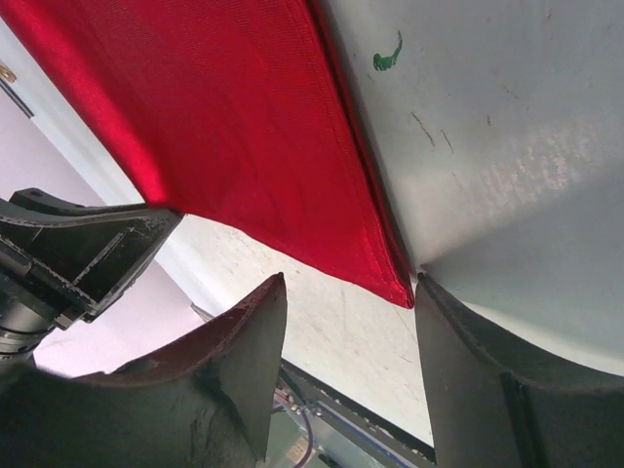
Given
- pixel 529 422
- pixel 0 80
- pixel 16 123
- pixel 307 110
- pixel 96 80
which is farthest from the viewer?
pixel 16 123

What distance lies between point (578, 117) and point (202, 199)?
210 millimetres

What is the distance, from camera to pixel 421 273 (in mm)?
140

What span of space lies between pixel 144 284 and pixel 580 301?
2.786 ft

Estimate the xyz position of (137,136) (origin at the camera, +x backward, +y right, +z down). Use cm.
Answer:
(-25.4, -10.0, -5.6)

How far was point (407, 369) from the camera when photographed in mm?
219

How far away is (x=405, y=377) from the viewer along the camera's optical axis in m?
0.232

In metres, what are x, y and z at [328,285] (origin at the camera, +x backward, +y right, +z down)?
(-0.221, 0.009, 0.027)

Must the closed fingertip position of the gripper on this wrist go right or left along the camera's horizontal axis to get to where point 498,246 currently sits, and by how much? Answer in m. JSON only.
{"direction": "right", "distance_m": 0.035}

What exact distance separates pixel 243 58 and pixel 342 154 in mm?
42

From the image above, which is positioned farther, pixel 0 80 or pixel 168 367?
pixel 0 80

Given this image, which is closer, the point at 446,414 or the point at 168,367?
the point at 168,367

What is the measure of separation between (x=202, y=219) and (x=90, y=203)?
56.1cm

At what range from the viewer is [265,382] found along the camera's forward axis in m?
0.113

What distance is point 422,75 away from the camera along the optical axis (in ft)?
0.293

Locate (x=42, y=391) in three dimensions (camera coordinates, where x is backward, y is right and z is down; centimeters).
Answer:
(-3.9, -2.4, 1.4)

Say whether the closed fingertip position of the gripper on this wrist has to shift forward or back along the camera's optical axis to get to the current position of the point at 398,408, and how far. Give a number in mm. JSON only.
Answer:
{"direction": "forward", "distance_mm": 137}

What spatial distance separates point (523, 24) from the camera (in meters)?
0.067

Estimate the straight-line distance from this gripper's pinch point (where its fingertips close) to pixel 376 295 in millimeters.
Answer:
24

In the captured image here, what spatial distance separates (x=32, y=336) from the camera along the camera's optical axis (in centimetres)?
31.7

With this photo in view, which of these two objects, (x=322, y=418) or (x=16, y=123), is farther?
(x=16, y=123)

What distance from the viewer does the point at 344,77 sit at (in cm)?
10.8

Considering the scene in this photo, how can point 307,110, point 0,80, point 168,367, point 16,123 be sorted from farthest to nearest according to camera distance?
point 16,123 > point 0,80 > point 307,110 > point 168,367

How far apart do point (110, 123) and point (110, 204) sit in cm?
47.9

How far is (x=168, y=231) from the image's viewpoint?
0.953 feet

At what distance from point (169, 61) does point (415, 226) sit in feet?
0.380

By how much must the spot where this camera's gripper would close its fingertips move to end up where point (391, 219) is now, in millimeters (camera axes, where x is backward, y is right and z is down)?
(13, 12, -22)
